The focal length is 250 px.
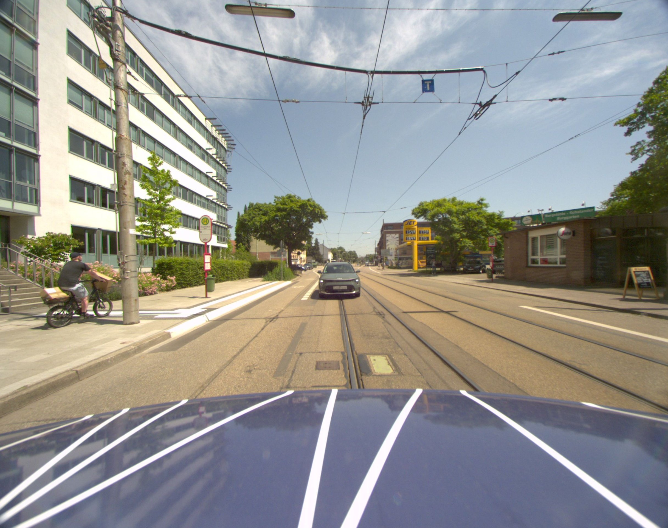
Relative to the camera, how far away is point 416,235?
3839 centimetres

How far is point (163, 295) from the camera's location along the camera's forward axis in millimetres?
12756

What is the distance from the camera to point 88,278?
6.52 metres

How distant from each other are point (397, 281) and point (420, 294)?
896cm

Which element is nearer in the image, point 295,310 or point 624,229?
point 295,310

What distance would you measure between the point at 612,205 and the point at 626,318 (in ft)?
245

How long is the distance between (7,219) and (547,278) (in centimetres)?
3026

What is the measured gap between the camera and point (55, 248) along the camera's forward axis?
11.7 m

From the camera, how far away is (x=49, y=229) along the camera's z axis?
48.3ft

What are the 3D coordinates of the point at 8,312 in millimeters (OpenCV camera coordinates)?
(-10113, 1496, 7778)

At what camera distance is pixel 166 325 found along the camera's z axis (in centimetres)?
667

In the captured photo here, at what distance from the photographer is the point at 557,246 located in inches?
565

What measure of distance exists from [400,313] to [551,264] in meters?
16.3

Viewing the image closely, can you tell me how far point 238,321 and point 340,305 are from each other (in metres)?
4.04

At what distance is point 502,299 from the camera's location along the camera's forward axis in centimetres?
1153

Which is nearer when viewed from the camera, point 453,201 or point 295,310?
point 295,310

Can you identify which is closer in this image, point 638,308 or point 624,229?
point 638,308

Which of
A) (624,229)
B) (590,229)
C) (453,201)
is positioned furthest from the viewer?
(453,201)

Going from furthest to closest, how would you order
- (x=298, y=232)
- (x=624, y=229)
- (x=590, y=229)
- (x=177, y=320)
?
(x=298, y=232)
(x=590, y=229)
(x=624, y=229)
(x=177, y=320)

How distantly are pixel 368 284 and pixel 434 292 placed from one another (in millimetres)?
6055

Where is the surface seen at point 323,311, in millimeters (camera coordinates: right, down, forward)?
(-384, 1637, 8537)

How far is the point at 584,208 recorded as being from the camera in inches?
524

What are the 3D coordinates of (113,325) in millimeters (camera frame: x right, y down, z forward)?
(-5907, 1653, 6680)
